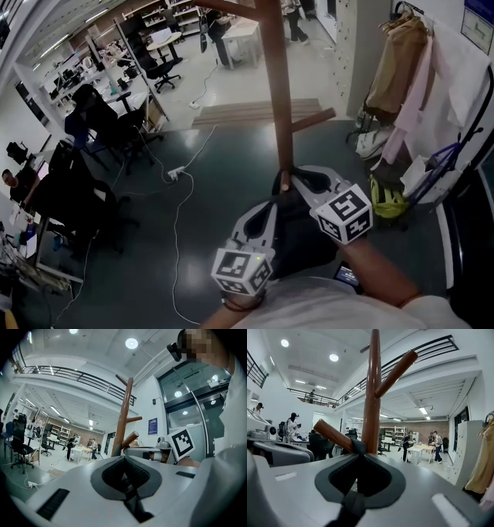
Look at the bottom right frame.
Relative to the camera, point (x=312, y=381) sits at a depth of 5.4 m.
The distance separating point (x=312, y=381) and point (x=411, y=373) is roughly 9.1 m.
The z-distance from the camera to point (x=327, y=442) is 1.7 m.
